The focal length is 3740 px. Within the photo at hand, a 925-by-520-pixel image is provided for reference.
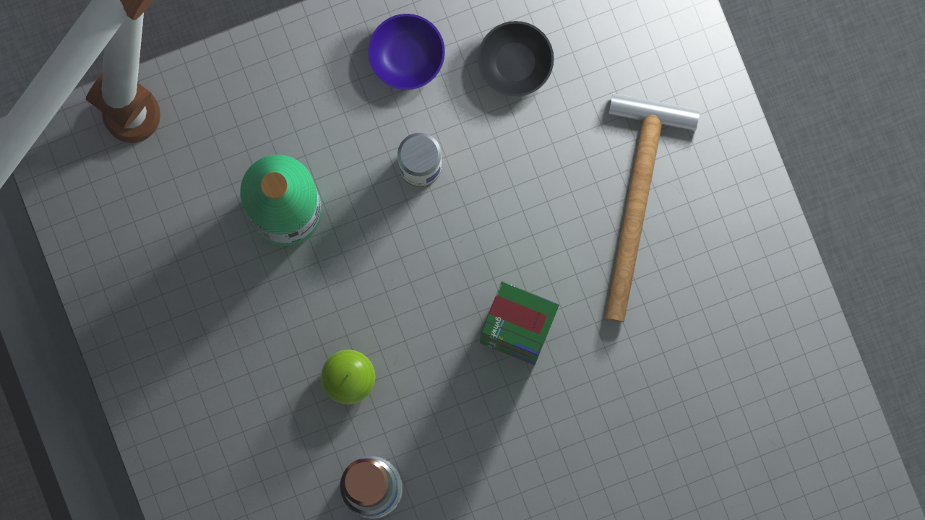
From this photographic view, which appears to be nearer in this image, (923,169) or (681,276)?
(681,276)

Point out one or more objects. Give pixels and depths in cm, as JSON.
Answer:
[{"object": "can", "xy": [419, 159], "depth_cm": 450.5}]

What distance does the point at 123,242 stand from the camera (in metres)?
4.631

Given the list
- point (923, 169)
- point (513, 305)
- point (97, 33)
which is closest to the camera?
point (97, 33)

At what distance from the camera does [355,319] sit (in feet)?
15.170

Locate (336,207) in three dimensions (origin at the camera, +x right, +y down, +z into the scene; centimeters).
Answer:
(-15.6, -6.5, 463.5)

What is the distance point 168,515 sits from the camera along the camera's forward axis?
15.105ft

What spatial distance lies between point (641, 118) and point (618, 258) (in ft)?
0.579

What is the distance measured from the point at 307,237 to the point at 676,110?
0.481 meters

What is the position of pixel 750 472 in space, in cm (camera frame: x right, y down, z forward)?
(35.5, 26.2, 460.9)

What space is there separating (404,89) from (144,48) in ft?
3.307

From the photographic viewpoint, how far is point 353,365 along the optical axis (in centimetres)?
455.9

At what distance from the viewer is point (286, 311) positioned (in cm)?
462.4

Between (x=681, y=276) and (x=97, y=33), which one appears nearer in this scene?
(x=97, y=33)

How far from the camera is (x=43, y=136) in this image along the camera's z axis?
464.2 centimetres

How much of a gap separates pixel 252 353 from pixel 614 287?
1.491 feet

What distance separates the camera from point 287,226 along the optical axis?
4.398 metres

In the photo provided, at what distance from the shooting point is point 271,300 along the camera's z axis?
4.626 m
